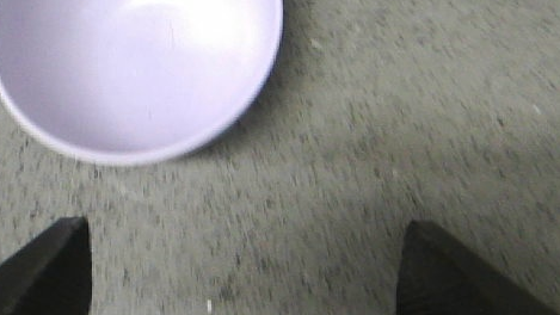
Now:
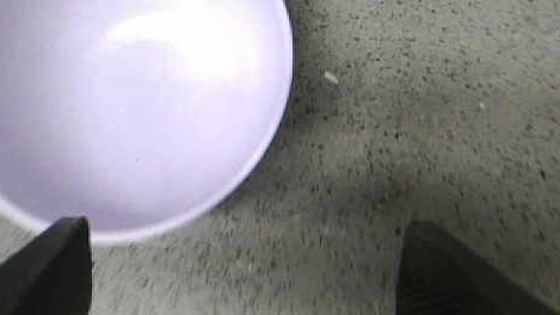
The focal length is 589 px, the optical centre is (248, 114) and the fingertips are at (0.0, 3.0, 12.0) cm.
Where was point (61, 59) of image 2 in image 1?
[83, 27]
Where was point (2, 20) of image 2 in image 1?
out of view
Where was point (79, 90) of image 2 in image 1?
[99, 54]
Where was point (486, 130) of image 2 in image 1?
[451, 85]
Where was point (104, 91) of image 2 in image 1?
[121, 55]
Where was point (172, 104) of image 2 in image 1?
[179, 67]
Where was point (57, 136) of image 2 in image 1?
[81, 91]
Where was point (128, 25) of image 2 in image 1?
out of view
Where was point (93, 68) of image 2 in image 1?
[111, 35]
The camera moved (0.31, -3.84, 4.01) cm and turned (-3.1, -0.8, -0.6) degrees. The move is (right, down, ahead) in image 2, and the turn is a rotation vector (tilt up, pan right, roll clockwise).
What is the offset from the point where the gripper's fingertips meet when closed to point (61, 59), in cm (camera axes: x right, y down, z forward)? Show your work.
Same point in image 1: (83, 27)
Lens distortion: small
Corrected for the turn = (83, 27) rotated by (3.1, 0.8, 0.6) degrees = (91, -7)
Disparity in y = -7 - 59 = -66 px
Pixels from centre = -7 - 114 = -121 px
Depth = (focal length × move down - pixels from centre × move ahead) / disparity = (589 × (-3.84) - (-121) × 4.01) / (-66) = (-2261.76 - (-485.21)) / (-66) = -1776.55 / (-66) = 26.9 cm
Right of the camera = (x - centre x) × depth / focal length = (61 - 248) × 26.9 / 589 = -8.5 cm
Down from the camera = (y - centre y) × depth / focal length = (59 - 114) × 26.9 / 589 = -2.5 cm
From the fingertips = (right, down, depth) - fingertips = (-8.5, -2.5, 26.9) - (0.0, 3.0, 12.0) = (-8.5, -5.5, 14.9) cm
Between the fingers? no
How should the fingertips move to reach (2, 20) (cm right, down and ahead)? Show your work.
Same point in image 1: out of view, so can't triangulate
Depth ≈ 25.3 cm
Right of the camera = (x - centre x) × depth / focal length = (2 - 248) × 25.3 / 589 = -10.6 cm
Down from the camera = (y - centre y) × depth / focal length = (20 - 114) × 25.3 / 589 = -4.0 cm
From the fingertips = (right, down, depth) - fingertips = (-10.6, -4.0, 25.3) - (0.0, 3.0, 12.0) = (-10.6, -7.0, 13.3) cm
Between the fingers? no
